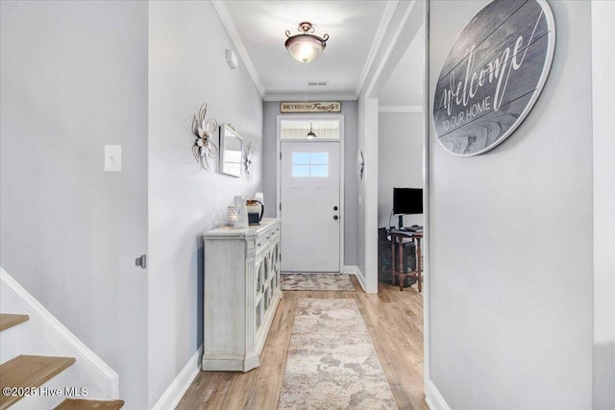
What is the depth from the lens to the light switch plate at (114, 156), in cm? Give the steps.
Opposite edges: (113, 144), (112, 172)
Physical size parallel to the image plane ≈ 13.0 cm
Size in pixels = √((113 − 112)² + (172 − 144)²) = 28 px
Focal length ≈ 300 px
Distance from the camera = focal length × physical size ÷ size in pixels = 300 × 13.0 ÷ 28 = 139.3 cm
